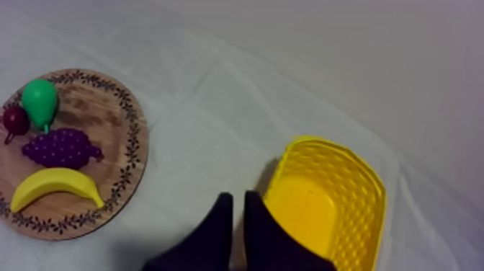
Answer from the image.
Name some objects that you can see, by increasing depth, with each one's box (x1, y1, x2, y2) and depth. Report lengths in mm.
- yellow toy banana: [10, 168, 104, 213]; 305 mm
- purple toy grapes: [22, 128, 104, 169]; 329 mm
- dark red toy cherry: [3, 105, 30, 144]; 331 mm
- green toy pear: [22, 79, 58, 133]; 343 mm
- round wooden plate: [0, 69, 148, 240]; 421 mm
- yellow plastic basket: [264, 137, 386, 271]; 460 mm

